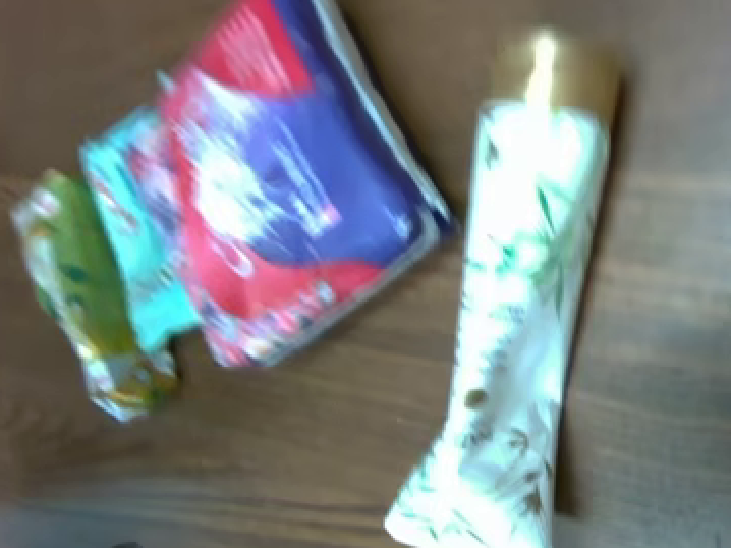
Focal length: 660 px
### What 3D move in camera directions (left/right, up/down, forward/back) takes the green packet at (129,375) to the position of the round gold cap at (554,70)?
right by 0.217 m, then up by 0.113 m, then back by 0.141 m

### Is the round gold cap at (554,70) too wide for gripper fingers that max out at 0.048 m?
no

